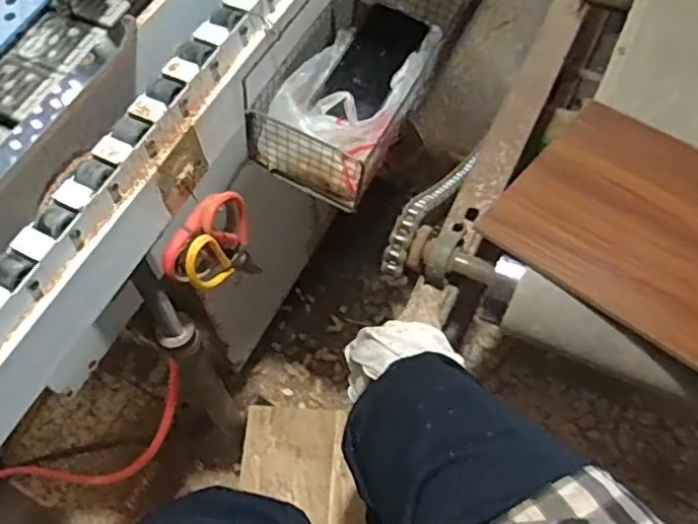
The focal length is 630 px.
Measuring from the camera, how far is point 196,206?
600mm

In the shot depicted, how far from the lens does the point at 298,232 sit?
125.7 centimetres

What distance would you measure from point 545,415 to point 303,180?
2.944 feet

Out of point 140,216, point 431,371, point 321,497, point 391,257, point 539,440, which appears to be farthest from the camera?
point 321,497

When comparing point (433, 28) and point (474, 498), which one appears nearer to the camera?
point (474, 498)

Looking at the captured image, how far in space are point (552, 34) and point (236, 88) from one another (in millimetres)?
637

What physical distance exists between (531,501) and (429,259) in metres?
0.29

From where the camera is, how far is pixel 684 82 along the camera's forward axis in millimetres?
858

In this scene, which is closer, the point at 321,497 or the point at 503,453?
the point at 503,453

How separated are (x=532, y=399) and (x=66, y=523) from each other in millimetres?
990

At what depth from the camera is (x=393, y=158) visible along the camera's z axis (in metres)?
1.59

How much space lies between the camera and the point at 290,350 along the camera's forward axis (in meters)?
1.39

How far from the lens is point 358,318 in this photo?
1482mm

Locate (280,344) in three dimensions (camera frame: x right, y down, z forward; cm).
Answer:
(-15.9, 18.6, 139.4)

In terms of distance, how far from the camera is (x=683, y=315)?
2.138ft

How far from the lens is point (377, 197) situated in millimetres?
1574

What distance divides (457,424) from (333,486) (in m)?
0.46

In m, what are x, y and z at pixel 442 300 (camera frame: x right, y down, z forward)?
(0.111, 0.047, 0.781)

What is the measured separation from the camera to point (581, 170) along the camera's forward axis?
74.5cm

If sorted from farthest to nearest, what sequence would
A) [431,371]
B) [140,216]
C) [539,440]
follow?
[431,371] → [539,440] → [140,216]

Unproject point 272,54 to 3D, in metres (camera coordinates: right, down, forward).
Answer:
(-0.080, -0.208, 0.632)

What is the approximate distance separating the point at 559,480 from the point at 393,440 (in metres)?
0.15

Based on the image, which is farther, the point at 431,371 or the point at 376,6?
the point at 376,6
